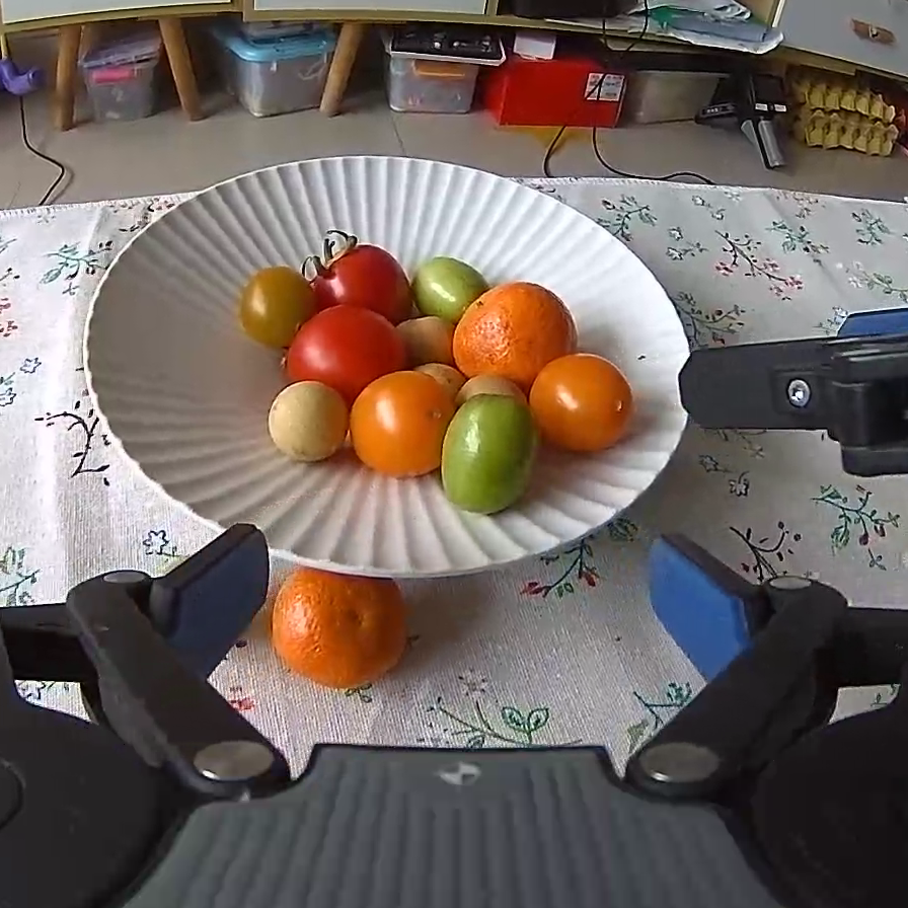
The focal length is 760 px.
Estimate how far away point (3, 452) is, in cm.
23.5
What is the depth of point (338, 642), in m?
0.18
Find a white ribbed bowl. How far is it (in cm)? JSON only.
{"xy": [185, 389], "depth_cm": 23.5}
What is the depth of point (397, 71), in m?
1.15
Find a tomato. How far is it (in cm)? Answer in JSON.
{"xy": [399, 417], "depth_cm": 21.7}
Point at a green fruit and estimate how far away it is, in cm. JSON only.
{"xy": [489, 444], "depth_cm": 20.1}
